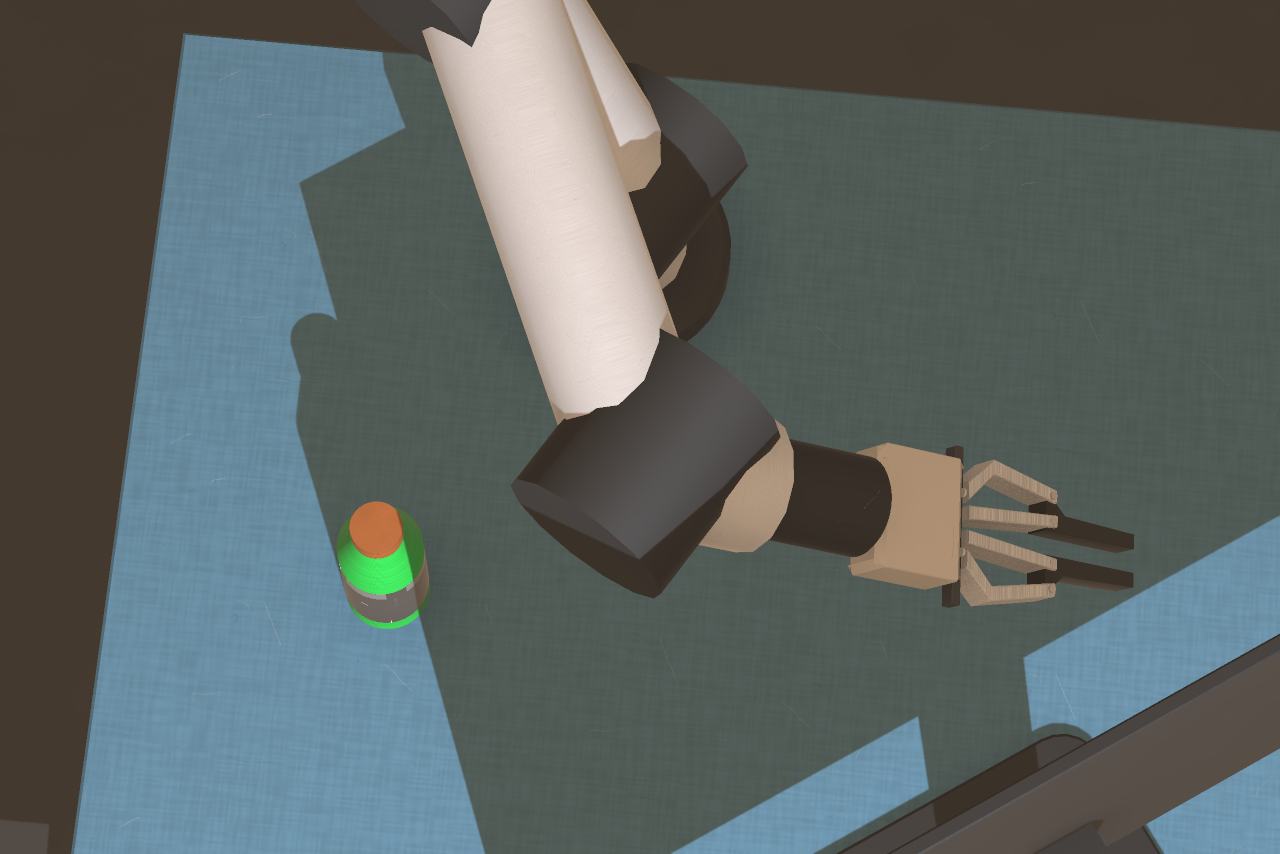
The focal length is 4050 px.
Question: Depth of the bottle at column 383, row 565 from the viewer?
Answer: 2.30 metres

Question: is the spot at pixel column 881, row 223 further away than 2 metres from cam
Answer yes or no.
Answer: Yes

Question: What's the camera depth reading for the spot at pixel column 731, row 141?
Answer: 2.33 metres

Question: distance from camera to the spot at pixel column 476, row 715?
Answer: 2.39 metres

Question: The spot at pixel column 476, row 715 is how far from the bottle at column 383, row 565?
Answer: 0.14 metres

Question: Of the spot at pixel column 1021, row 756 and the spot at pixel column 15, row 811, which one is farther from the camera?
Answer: The spot at pixel column 15, row 811

